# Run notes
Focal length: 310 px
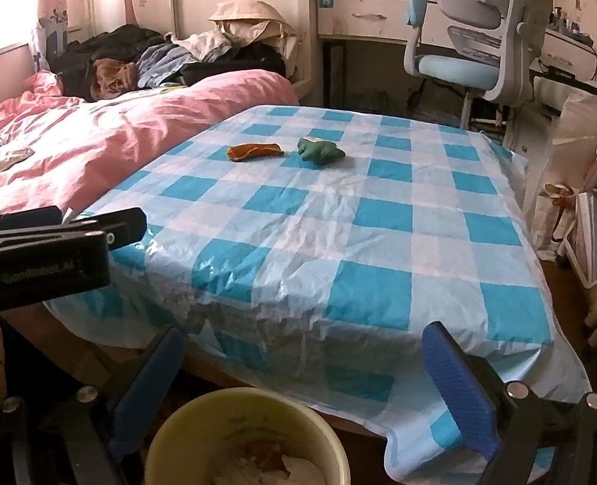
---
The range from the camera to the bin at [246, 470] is 37.6 cm.
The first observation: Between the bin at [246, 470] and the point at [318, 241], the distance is 37.6 cm.
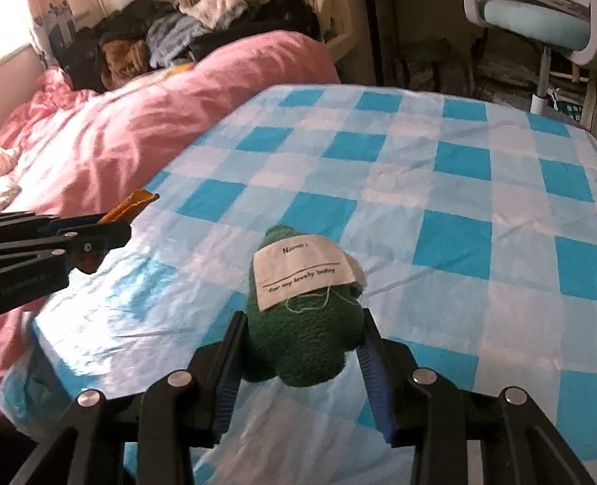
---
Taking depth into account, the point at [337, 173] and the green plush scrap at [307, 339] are 21.2 cm apart.
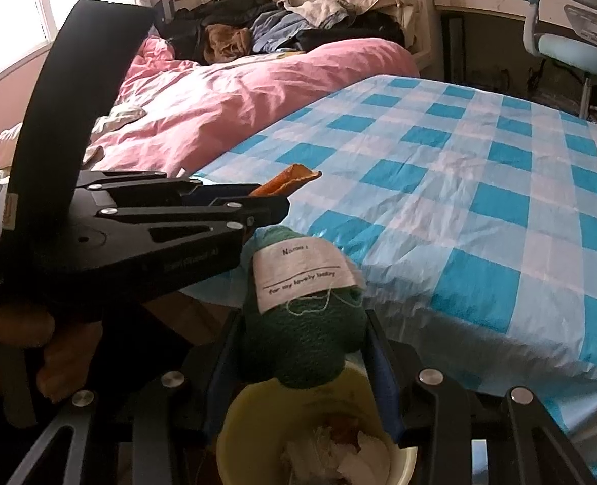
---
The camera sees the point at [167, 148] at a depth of 41.1 cm.
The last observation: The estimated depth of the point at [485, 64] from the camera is 121.1 cm.
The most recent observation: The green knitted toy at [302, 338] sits 9.2 cm from the camera.
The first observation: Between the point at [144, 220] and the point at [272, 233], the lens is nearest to the point at [144, 220].
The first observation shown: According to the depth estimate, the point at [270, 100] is 71.2 cm from the camera.
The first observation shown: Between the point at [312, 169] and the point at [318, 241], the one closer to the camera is the point at [318, 241].
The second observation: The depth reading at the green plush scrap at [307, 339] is 9.2 cm.
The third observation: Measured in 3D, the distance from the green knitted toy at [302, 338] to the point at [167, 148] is 40.8 cm.
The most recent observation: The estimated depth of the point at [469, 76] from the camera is 121.6 cm.
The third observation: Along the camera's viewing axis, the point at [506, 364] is 15.9 cm out.
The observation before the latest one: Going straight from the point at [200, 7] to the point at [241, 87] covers 55.8 cm.
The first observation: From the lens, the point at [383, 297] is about 20.3 cm away.
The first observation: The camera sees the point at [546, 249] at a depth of 80.1 cm.
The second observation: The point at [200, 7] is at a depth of 71.1 cm.
